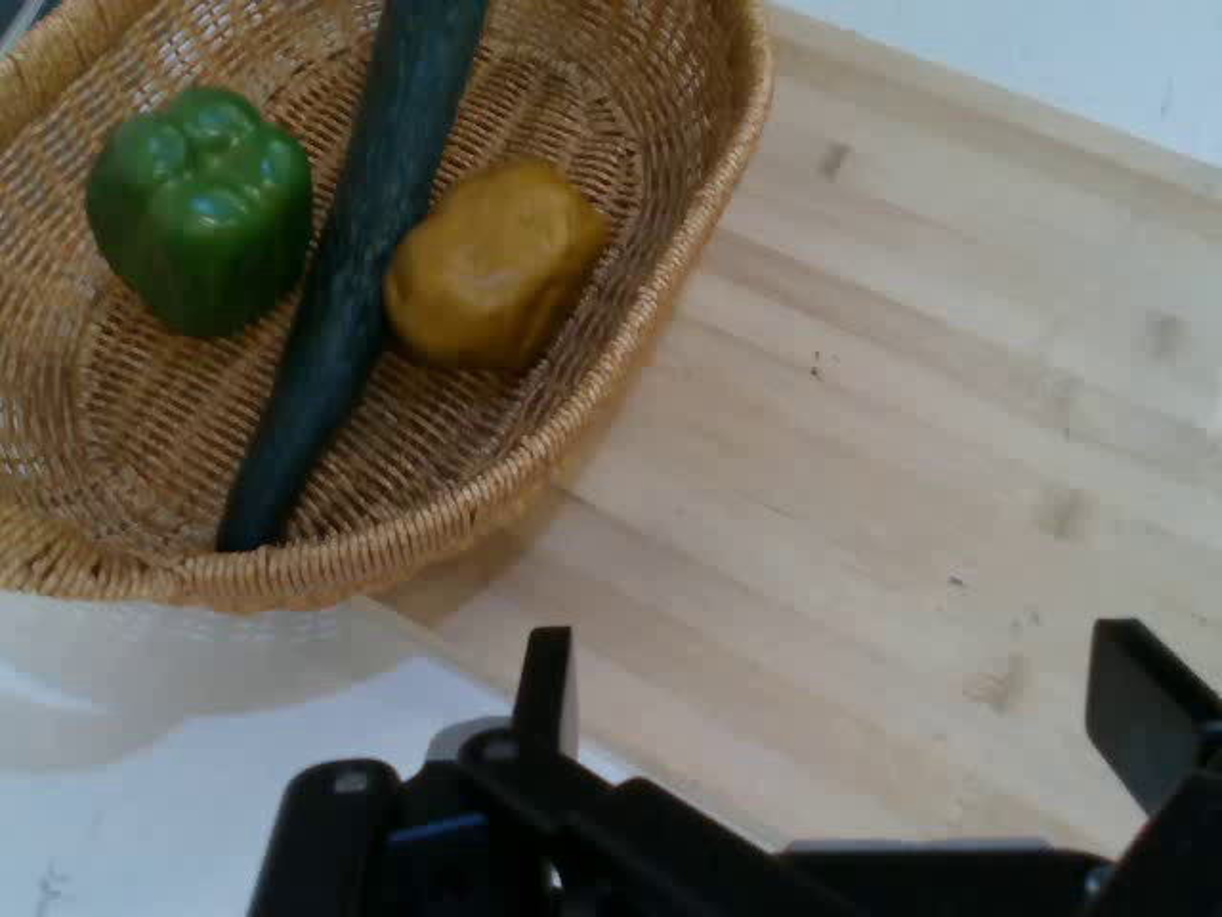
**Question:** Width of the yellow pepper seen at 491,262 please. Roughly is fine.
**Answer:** 9 cm

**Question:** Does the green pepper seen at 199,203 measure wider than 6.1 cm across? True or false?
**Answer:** true

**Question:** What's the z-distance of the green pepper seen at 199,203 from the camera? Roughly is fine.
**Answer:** 39 cm

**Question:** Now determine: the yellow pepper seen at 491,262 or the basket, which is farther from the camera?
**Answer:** the yellow pepper

